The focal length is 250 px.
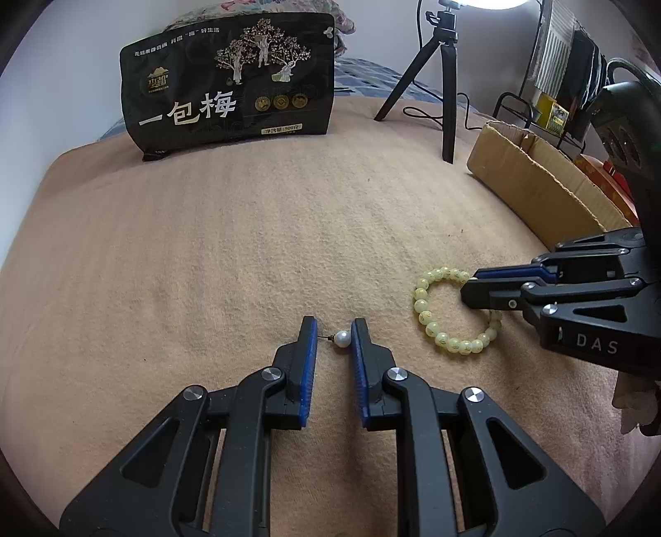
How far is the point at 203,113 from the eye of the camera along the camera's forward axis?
209mm

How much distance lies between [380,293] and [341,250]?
37mm

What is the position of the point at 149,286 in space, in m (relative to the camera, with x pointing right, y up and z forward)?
(-0.111, -0.015, 0.126)

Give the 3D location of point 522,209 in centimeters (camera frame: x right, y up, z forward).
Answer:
(18.9, 5.1, 19.7)

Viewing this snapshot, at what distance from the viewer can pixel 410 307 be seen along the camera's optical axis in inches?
5.30

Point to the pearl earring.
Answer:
(341, 339)

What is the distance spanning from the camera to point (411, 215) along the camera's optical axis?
186 millimetres

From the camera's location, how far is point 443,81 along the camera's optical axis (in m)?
0.231

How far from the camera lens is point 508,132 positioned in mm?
236

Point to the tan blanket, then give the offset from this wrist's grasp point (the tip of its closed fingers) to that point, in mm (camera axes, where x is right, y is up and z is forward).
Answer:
(231,256), offset (-60, 37, 16)

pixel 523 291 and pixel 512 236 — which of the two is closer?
pixel 523 291

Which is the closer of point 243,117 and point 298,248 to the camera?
point 298,248

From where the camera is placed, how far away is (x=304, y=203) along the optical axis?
184 mm

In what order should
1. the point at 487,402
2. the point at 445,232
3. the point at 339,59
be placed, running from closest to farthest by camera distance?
the point at 487,402 < the point at 445,232 < the point at 339,59

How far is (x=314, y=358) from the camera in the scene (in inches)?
3.97

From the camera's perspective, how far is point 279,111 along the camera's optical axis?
0.769 feet

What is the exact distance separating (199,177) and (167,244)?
8.3 cm

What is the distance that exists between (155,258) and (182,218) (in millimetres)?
40

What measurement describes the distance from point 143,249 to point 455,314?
207mm
